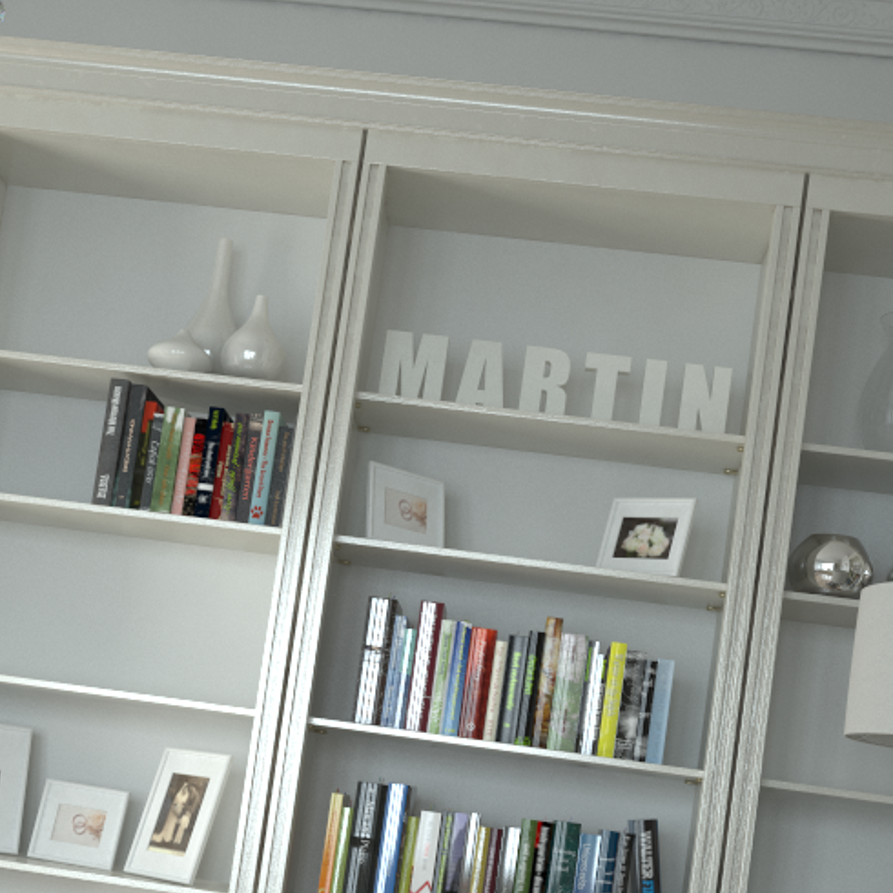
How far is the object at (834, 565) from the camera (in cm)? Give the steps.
Edges: (787, 569), (872, 569)
True size ≈ 18.6 cm
Apparent size = 872 - 787 = 85 px
Focal length ≈ 1620 px
Distance from the camera = focal length × true size / apparent size = 1620 × 18.6 / 85 = 354.5 cm
